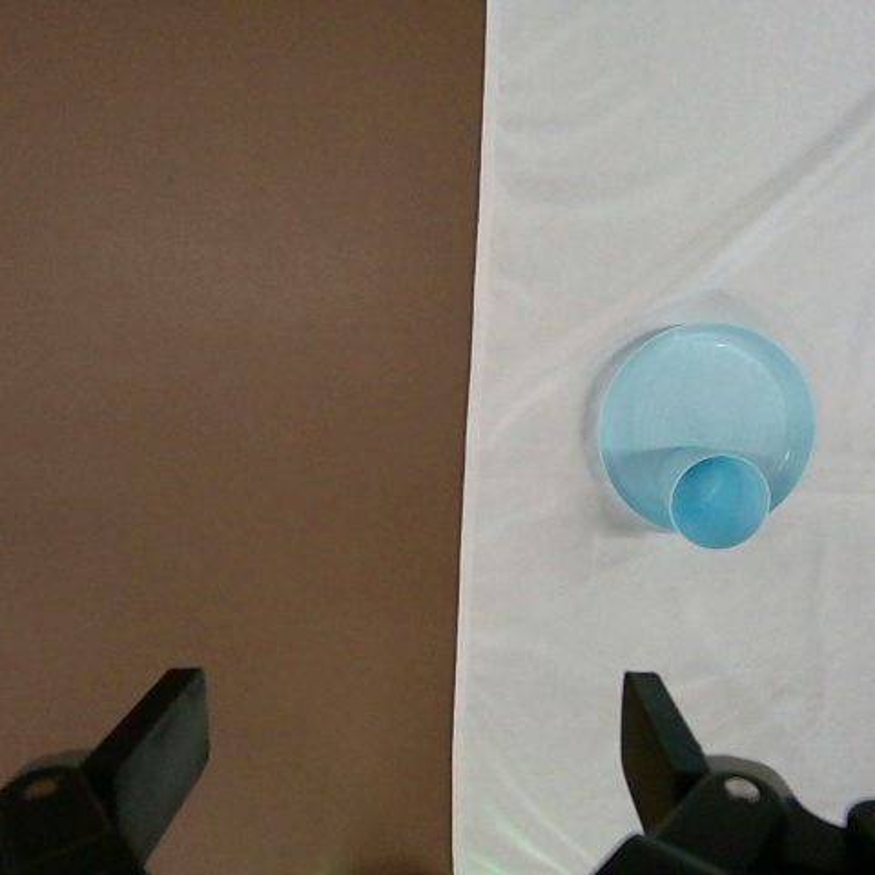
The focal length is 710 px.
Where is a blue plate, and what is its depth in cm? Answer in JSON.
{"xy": [713, 387], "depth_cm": 61.3}
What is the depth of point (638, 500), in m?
0.63
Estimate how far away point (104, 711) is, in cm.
68.0
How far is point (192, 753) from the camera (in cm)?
14.4
